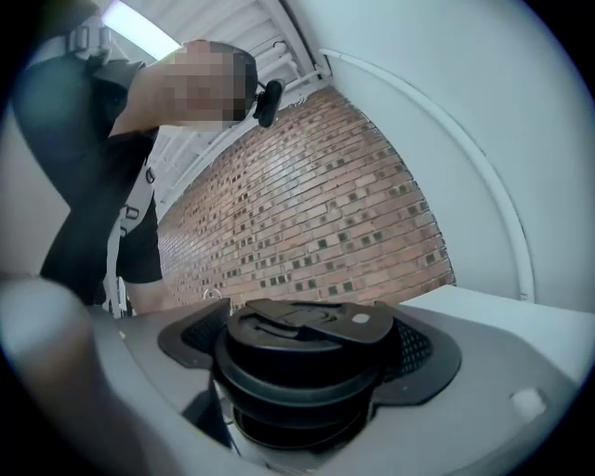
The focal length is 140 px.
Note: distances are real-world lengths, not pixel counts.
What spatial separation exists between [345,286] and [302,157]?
32.24 inches

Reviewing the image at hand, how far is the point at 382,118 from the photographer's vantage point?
0.559m

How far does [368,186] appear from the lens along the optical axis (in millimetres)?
662

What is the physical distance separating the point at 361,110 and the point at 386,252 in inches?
37.47

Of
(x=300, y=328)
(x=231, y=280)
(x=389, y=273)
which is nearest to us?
(x=300, y=328)

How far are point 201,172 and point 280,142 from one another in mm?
1205

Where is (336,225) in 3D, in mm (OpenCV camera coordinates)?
(179, -48, 700)

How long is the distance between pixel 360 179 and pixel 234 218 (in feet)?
2.964

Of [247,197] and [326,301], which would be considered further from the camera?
[247,197]

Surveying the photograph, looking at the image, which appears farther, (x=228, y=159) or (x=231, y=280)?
(x=228, y=159)

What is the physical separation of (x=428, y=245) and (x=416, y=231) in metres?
0.086

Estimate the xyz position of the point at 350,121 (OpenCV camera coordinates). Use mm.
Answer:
(336, -765, 761)

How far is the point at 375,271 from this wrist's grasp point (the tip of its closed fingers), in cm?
60.6

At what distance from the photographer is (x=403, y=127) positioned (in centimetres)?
44.4

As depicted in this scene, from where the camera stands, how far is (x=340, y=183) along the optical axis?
2.376 feet

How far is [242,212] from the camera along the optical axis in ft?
3.250

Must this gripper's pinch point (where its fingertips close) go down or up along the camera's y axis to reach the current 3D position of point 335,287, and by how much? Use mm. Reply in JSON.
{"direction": "down", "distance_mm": 205}

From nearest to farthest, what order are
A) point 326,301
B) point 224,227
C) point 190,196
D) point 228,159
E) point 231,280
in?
point 326,301
point 231,280
point 224,227
point 228,159
point 190,196

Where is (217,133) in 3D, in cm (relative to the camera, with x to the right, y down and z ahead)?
(-112.0, -135.7, 146.3)

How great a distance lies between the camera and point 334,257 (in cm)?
67.6

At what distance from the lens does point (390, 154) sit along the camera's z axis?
63.2cm

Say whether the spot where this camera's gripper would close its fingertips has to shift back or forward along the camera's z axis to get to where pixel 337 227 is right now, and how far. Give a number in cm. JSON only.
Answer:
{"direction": "forward", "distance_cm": 58.7}

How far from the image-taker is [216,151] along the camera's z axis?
133.1 centimetres

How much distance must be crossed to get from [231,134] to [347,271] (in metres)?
1.673

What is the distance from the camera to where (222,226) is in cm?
106.4

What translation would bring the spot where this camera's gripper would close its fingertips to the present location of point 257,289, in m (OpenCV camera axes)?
(-0.270, 0.292, 0.721)

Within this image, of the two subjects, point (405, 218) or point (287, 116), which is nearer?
point (405, 218)
